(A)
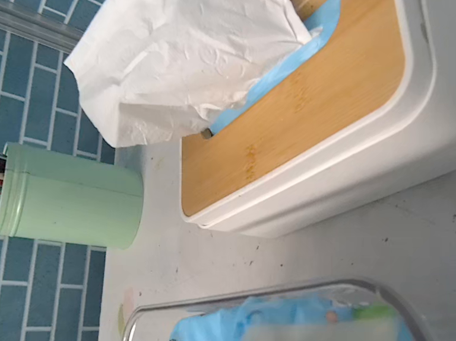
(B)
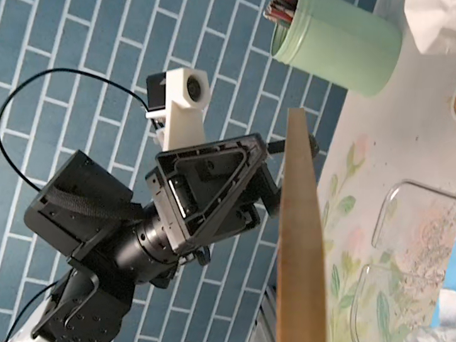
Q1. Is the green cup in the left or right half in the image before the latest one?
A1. left

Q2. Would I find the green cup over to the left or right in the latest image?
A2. right

